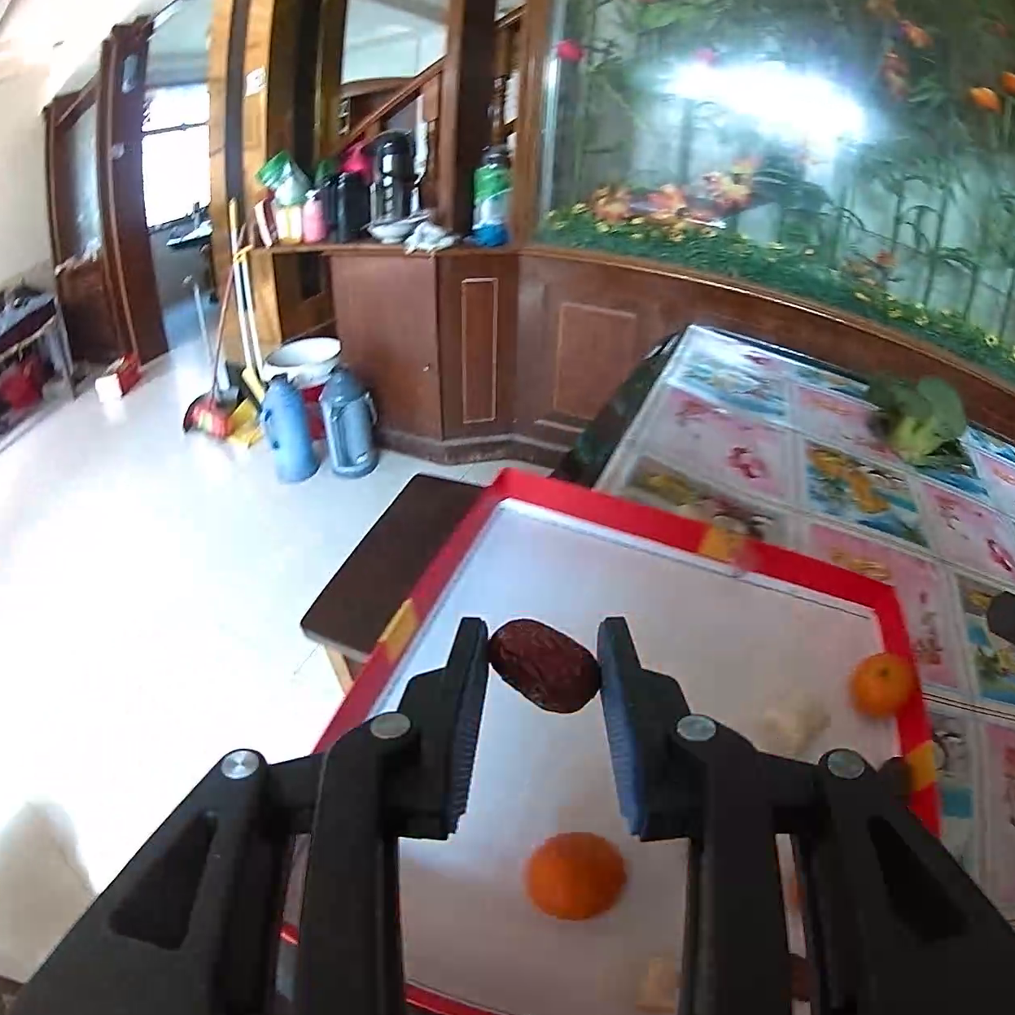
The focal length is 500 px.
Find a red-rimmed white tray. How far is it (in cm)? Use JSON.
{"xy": [716, 599], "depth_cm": 26.5}
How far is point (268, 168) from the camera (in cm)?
121.1
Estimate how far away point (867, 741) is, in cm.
19.5
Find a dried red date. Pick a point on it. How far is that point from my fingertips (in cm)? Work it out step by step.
Where the fingertips would meet: pixel (538, 639), depth ≈ 13.1 cm
Dried red date: pixel (542, 665), depth ≈ 11.0 cm
Forward = object depth - fingertip depth = 11.0 - 13.1 = -2.1 cm
Right of the fingertips ≈ 0.1 cm
Down from the fingertips ≈ 0.1 cm
Straight-line distance = √(forward² + right² + down²) = √((-2.1)² + 0.1² + 0.1²) = 2.1 cm
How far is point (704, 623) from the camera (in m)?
0.252
